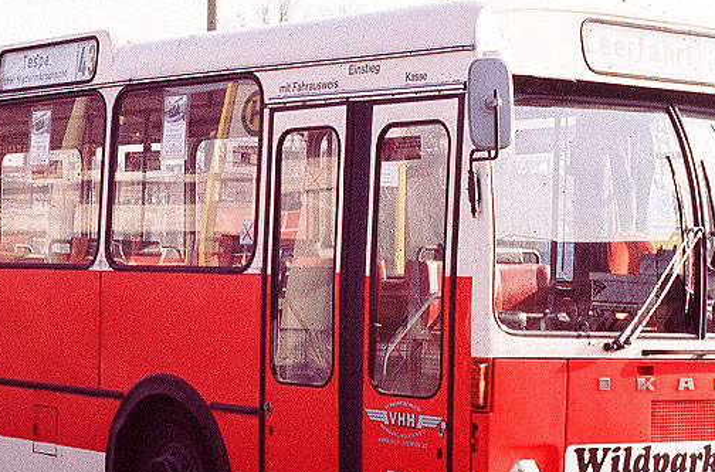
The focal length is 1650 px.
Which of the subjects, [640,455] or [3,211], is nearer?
[640,455]

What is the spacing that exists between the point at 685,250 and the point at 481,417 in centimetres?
138

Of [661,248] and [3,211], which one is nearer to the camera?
[661,248]

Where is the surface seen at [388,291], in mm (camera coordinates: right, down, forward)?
(151, 276, 8241)

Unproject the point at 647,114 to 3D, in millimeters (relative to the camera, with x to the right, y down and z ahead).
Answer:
(1426, -600, 8245)

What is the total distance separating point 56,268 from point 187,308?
159 cm

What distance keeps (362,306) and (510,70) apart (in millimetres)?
1448

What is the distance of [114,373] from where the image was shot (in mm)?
10104

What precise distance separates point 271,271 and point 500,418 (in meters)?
1.85

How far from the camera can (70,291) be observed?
1056cm

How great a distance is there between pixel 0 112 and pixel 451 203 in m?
4.66

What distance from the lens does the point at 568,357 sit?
7.78 meters

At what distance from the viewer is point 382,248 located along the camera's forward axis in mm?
8316

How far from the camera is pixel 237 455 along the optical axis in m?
9.04

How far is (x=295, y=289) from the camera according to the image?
28.9ft

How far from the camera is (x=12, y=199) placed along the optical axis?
1127cm

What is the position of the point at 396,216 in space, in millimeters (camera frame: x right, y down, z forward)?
(194, -99, 8277)

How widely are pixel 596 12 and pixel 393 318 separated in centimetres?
180

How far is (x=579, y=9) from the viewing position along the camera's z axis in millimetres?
8155

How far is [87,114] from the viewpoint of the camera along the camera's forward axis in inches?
417
